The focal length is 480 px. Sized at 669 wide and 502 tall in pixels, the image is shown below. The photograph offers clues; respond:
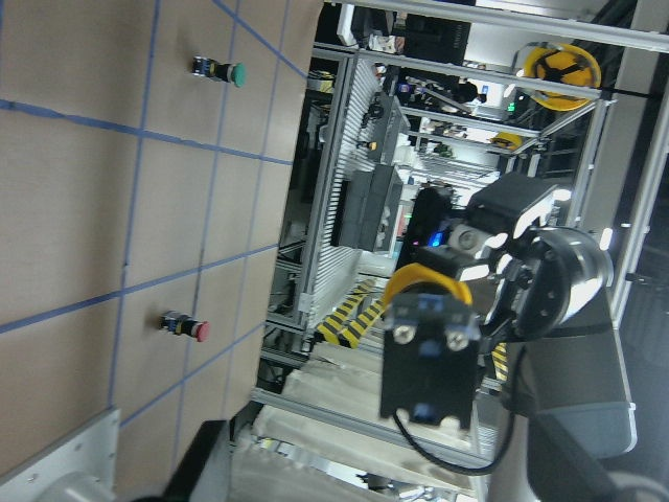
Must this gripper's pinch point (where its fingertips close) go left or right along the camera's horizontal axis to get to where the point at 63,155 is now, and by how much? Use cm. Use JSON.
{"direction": "left", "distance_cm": 26.2}

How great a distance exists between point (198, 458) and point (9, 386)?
1.402ft

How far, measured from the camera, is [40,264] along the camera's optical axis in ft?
1.463

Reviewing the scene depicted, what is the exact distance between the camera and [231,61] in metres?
0.638

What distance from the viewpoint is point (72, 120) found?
44.2 cm

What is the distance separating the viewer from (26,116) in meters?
0.404

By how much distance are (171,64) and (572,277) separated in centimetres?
45.8

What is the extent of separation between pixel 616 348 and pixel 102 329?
1.634 ft

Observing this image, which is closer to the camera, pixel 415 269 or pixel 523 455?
pixel 415 269

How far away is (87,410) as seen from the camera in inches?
21.20

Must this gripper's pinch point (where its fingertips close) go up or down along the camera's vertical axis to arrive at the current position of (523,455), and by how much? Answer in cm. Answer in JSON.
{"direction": "down", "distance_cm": 11.5}

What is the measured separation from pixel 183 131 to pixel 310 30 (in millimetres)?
368

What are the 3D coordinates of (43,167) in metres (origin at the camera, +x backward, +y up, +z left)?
(-0.427, 0.075, 0.259)

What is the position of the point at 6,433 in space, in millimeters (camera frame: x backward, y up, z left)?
(-454, -170, 311)

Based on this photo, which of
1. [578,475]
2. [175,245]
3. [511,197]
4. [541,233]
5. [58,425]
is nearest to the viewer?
[578,475]

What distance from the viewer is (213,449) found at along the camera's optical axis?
0.127m

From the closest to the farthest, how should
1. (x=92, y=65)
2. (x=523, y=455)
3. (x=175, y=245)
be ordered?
(x=523, y=455)
(x=92, y=65)
(x=175, y=245)

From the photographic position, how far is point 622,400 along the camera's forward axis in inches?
14.13

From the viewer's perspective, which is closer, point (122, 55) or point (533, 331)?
point (533, 331)

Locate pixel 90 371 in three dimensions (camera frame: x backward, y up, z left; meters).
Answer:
(-0.530, -0.130, 0.270)

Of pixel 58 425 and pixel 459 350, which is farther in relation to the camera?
pixel 58 425

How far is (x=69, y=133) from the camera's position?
44.2cm

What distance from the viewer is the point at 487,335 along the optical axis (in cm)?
33.8

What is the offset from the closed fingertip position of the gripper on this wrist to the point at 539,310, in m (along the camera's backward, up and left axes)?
(-0.188, 0.016, -0.133)

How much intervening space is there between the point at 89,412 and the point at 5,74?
0.359 m

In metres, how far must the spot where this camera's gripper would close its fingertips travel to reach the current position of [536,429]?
0.050

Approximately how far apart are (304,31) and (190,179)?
36.4 centimetres
